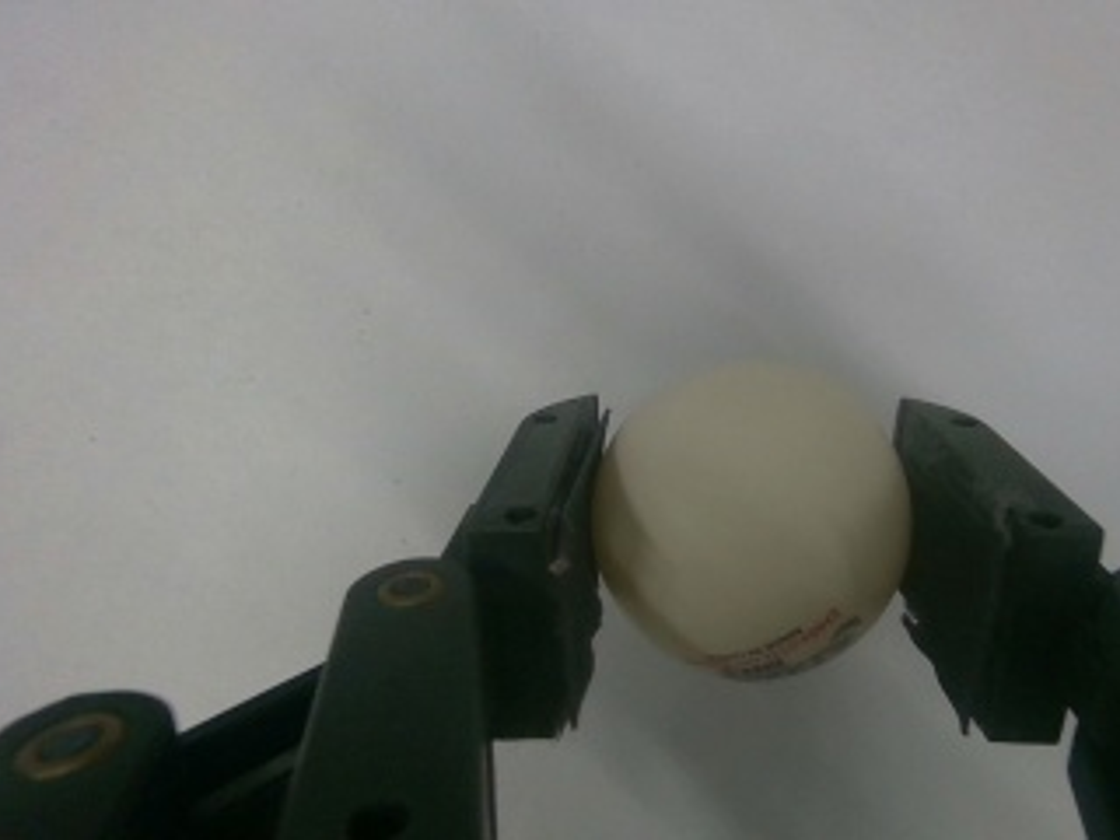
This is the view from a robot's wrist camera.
the cream-white ball width = 3.1 centimetres.
the cream-white ball observed depth = 7.0 centimetres.
